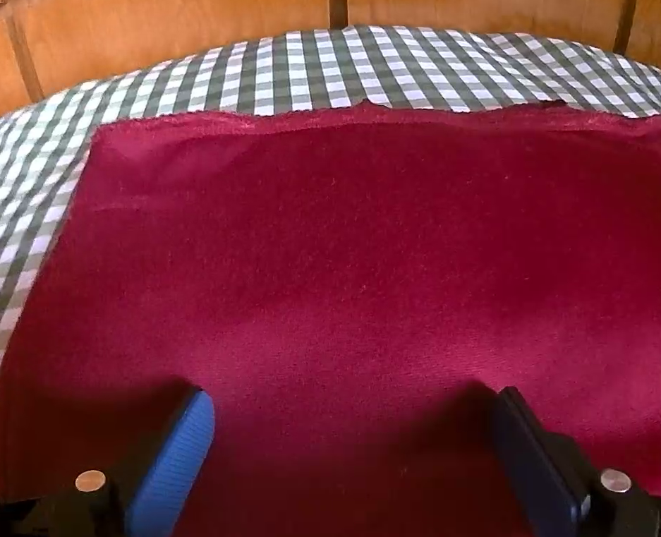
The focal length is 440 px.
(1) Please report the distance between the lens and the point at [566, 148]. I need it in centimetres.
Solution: Close to 17.6cm.
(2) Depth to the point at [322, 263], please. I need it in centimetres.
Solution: Depth: 13.9cm.
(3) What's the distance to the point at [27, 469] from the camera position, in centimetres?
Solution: I'd estimate 9.6cm.
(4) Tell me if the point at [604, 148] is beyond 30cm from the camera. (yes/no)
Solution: No.
